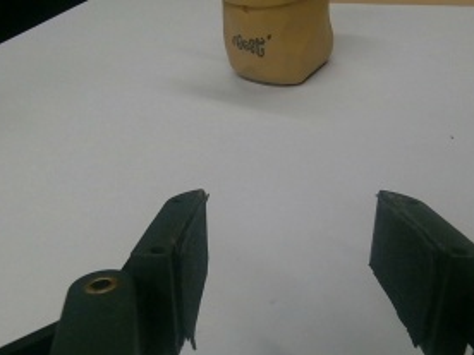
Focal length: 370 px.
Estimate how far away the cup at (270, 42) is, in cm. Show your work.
True size ≈ 8.1 cm
Opposite edges: (225, 42), (332, 42)
Size in pixels = 332 - 225 = 107 px
Depth = focal length · true size / size in pixels = 370 · 8.1 / 107 = 28.0 cm
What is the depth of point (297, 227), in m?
0.188
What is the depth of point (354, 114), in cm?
24.6
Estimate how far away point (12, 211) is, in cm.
24.2
